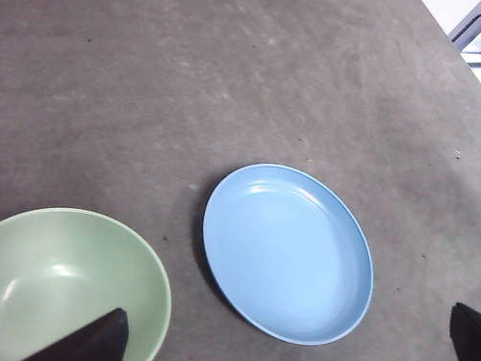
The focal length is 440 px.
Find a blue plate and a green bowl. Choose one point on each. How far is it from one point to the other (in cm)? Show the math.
Blue plate: pixel (286, 253), depth ≈ 46.7 cm
Green bowl: pixel (58, 280), depth ≈ 34.0 cm
Difference across the image ≈ 17.5 cm
Depth difference = 46.7 - 34.0 = 12.7 cm
Total distance = sqrt(difference across the image^2 + depth difference^2) = sqrt(17.5^2 + 12.7^2) = 21.6 cm
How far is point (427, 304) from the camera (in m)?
0.550
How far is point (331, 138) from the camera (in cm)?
61.4
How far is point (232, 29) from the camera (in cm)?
61.3
